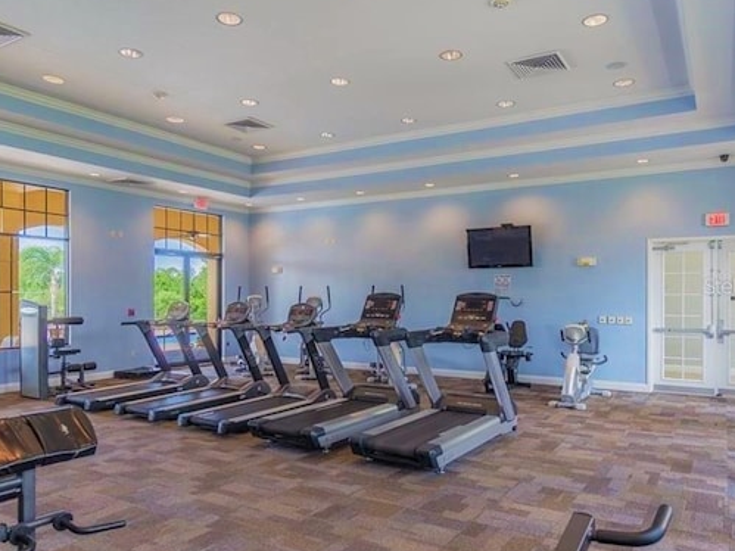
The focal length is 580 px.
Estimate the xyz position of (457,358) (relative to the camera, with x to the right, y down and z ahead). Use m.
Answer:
(1.47, 1.38, 9.65)

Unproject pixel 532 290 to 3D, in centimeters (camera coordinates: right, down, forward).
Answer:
(253, 24, 907)

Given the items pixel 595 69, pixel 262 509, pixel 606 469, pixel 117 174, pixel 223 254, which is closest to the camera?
pixel 262 509

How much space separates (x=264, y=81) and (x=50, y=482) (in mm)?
4418

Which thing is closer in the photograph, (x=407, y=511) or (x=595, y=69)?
(x=407, y=511)

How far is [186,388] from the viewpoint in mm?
7606

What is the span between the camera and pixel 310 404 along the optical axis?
6.68m

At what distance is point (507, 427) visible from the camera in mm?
5832

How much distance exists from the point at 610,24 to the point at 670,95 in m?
2.23

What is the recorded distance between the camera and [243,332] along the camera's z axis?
7.45 meters

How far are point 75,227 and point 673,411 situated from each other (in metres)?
8.54

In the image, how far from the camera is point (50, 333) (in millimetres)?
8308

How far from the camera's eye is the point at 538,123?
7.56 m

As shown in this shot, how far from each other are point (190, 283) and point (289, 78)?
5.63m

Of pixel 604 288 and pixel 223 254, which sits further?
pixel 223 254

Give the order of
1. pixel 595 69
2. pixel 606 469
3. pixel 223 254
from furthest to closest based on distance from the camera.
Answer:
pixel 223 254 → pixel 595 69 → pixel 606 469

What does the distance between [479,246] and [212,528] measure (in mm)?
6738

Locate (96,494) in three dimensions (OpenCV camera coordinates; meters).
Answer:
(-1.96, 1.58, 4.02)

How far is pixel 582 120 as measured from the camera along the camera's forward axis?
7.31 metres

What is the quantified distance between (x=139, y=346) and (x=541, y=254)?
6.71 meters

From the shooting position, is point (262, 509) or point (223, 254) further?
point (223, 254)

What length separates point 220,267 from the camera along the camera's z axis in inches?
444

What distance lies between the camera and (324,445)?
5158mm
